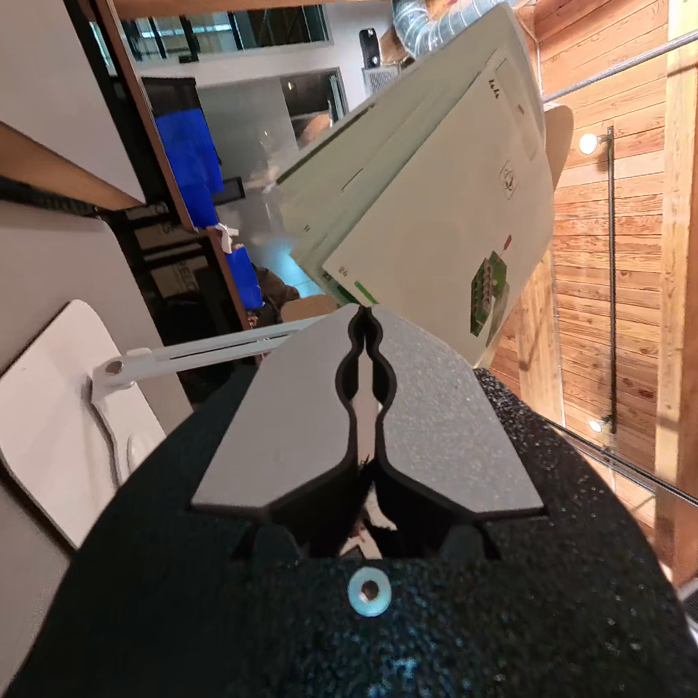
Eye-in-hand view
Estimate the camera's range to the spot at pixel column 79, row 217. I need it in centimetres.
~33.5 cm.

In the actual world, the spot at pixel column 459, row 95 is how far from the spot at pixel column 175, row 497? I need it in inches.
~8.0 in.

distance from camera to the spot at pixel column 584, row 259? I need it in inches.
~113.1 in.

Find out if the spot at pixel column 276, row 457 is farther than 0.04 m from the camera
Yes.

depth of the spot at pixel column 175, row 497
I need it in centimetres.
~6.7 cm.

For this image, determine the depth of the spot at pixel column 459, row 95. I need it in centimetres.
~17.4 cm.

